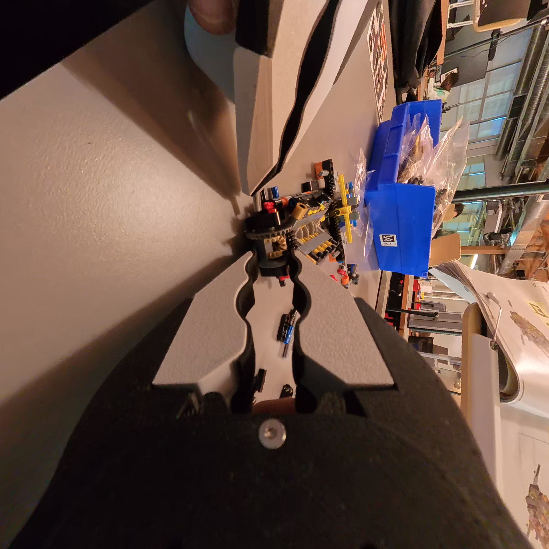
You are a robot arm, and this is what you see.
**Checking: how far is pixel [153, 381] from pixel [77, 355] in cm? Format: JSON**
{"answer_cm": 4}

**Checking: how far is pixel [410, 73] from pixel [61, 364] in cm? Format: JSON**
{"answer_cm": 85}

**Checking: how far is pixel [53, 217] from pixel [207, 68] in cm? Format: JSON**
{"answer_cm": 9}

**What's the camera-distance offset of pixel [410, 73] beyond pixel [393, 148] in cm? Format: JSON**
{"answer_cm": 20}

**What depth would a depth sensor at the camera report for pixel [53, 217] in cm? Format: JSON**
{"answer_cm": 7}

